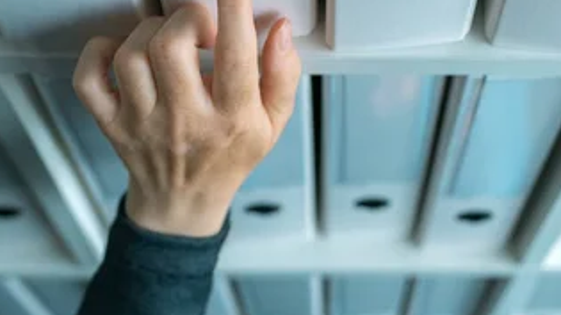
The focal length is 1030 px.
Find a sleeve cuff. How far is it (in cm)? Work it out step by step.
Location: (162, 248)
Edge pixels: (109, 239), (218, 257)
Size in the image = sqrt((218 - 109)**2 + (257 - 239)**2) = 110 px
Actual size ~ 7.2 cm
Depth = focal length * actual size / size in the image = 1030 * 7.2 / 110 = 67.4 cm
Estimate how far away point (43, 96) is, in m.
0.796
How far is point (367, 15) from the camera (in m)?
0.678
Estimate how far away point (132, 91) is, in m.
0.651
